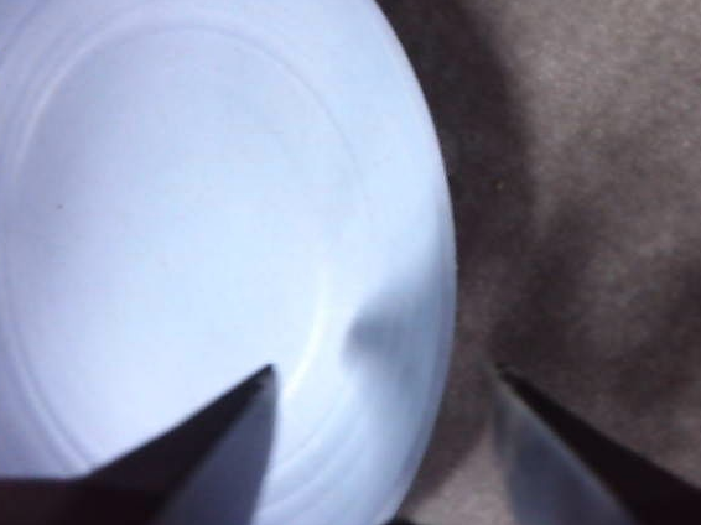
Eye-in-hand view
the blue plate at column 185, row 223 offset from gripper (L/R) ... 6.1 cm to the left
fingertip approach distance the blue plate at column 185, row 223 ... 4.3 cm
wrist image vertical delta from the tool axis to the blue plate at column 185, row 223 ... 2.6 cm up
